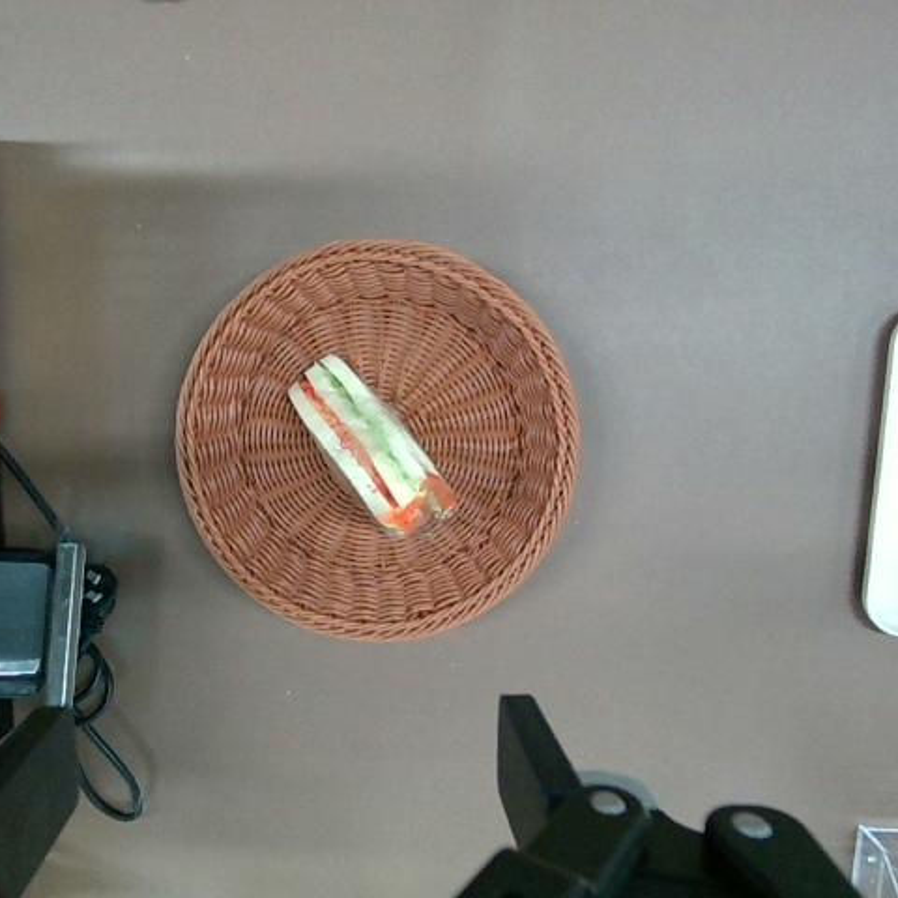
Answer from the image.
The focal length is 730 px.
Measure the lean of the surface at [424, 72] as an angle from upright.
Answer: approximately 90 degrees
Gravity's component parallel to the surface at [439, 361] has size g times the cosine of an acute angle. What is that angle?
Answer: approximately 86 degrees
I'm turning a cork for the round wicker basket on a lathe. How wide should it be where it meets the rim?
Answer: approximately 27.5 centimeters
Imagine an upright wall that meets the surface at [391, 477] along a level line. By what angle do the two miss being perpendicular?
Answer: approximately 35 degrees
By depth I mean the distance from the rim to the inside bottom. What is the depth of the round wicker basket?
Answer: approximately 4.3 centimeters
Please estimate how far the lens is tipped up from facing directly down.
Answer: approximately 8 degrees
